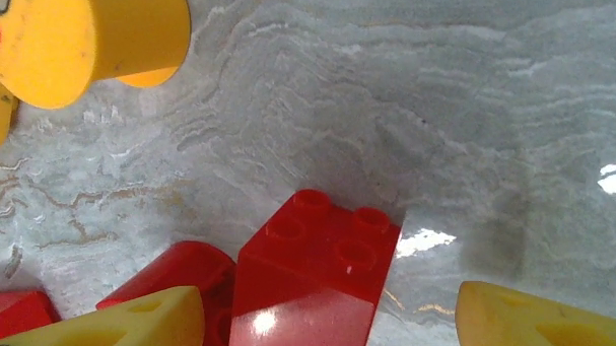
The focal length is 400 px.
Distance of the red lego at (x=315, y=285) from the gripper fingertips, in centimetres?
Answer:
1.4 cm
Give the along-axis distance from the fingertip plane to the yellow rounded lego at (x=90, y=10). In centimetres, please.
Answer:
1.4 cm
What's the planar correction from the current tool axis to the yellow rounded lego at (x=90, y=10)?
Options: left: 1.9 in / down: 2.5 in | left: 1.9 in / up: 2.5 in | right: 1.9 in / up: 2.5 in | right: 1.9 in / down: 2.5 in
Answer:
left: 1.9 in / up: 2.5 in
